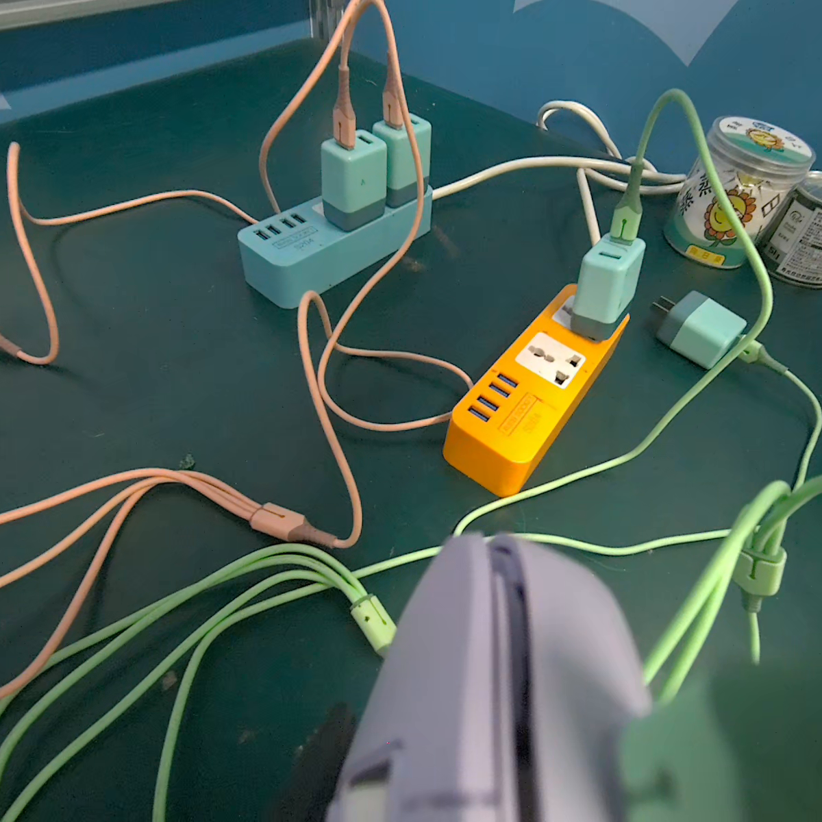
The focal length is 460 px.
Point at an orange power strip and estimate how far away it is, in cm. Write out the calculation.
Pixel: (507, 420)
Opposite edges: (497, 362), (572, 413)
Apparent size = √((572 − 497)² + (413 − 362)²) = 91 px
Actual size ≈ 5.0 cm
Depth = focal length × actual size / apparent size = 460 × 5.0 / 91 = 25.3 cm
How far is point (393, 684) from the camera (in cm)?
8.1
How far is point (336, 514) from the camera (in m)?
0.228
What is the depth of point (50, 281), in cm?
29.0
